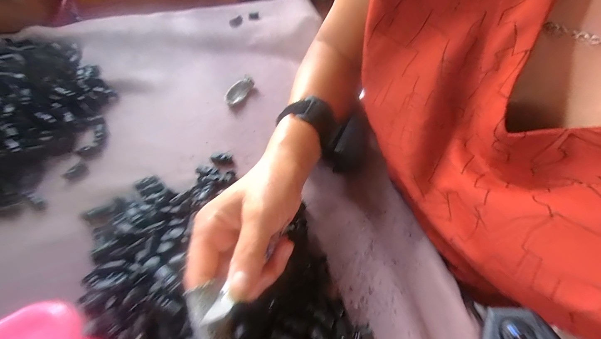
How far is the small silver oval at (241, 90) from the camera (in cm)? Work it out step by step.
Edge pixels: (252, 78), (226, 104)
True size ≈ 5.5 cm
Size in the image = √((252 - 226)² + (104 - 78)²) = 37 px
Focal length ≈ 250 px
Distance = focal length · true size / size in the image = 250 · 5.5 / 37 = 37.2 cm
